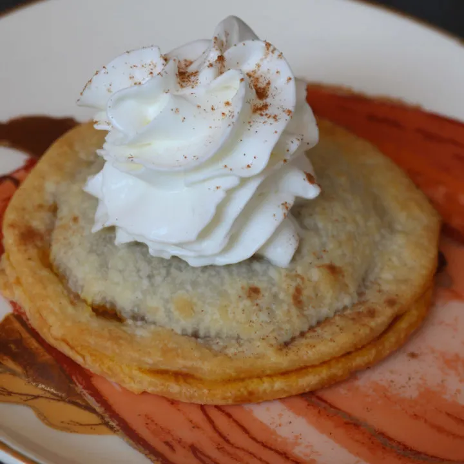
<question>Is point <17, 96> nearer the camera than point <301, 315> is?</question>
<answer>No.</answer>
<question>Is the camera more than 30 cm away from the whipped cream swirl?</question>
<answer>No.</answer>
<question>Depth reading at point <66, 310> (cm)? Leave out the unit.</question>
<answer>20.5</answer>
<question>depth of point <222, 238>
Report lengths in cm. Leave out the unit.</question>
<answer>20.2</answer>
